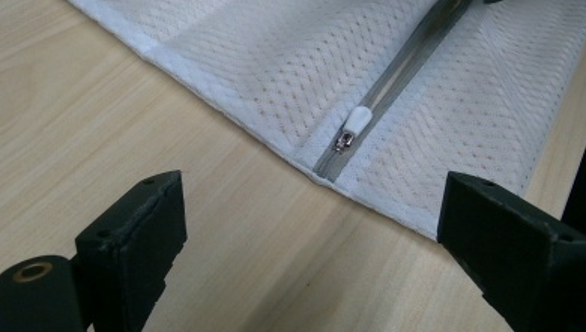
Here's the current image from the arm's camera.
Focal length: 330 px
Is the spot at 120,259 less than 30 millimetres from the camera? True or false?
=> False
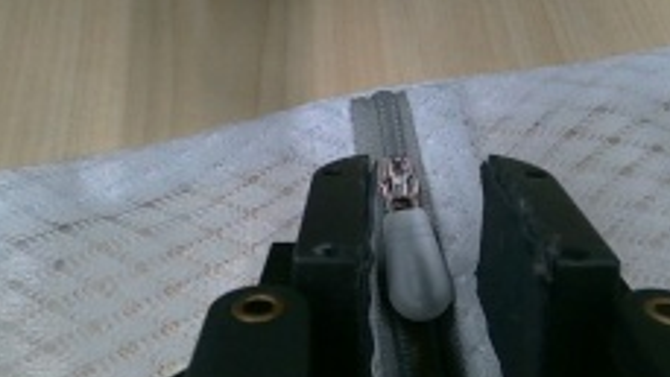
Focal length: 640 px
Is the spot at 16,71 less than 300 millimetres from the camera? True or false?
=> True
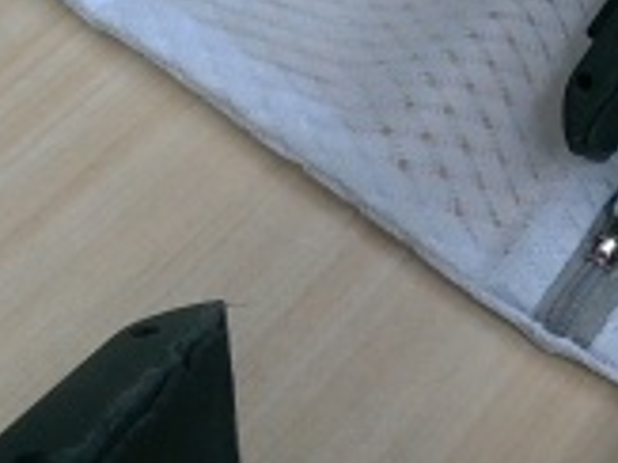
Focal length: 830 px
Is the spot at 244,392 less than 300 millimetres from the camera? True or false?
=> True
